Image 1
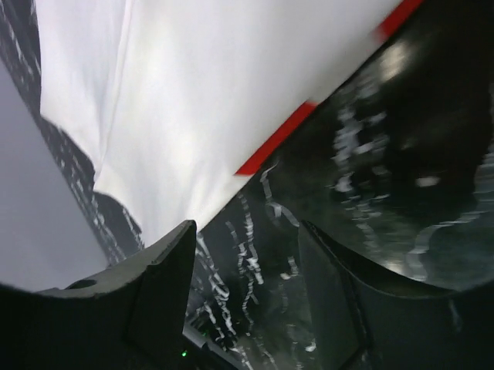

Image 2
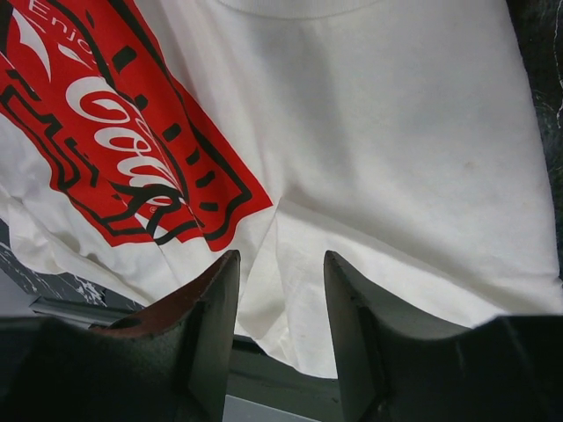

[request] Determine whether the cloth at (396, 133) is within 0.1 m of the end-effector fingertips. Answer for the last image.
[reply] Yes.
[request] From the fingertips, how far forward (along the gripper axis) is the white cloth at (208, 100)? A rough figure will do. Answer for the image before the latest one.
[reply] About 0.07 m.
